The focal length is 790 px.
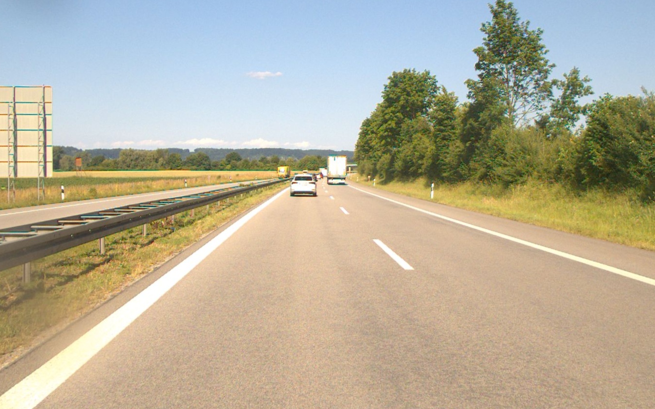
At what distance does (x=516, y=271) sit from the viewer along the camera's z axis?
1304cm

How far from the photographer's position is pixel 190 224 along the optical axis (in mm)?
21874

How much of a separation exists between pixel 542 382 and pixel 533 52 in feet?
163

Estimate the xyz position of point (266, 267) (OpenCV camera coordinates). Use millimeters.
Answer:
(-1013, 985, 13085)

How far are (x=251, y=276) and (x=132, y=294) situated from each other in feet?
7.63

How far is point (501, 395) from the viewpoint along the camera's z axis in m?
5.62

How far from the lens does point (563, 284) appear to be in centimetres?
1148

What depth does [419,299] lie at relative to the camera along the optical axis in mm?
9791

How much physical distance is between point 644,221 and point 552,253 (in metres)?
9.41

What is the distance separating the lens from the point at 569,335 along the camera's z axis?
25.7ft

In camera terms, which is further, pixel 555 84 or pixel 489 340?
pixel 555 84

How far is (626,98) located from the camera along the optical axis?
31766 millimetres

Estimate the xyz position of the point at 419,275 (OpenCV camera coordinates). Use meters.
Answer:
(1.41, 1.03, 12.15)

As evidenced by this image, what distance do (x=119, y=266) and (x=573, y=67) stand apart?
141 ft

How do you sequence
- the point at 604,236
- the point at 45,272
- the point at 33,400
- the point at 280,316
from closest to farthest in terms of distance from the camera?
the point at 33,400
the point at 280,316
the point at 45,272
the point at 604,236

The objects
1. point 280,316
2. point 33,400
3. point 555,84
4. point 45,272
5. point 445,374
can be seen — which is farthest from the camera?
point 555,84

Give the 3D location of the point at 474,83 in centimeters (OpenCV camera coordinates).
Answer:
(990, -781, 5297)

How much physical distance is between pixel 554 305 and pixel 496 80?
46.5 meters

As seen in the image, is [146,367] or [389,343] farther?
[389,343]

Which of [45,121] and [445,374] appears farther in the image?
[45,121]

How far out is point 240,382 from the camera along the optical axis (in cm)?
589

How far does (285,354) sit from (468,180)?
177ft

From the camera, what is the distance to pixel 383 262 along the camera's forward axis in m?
13.9
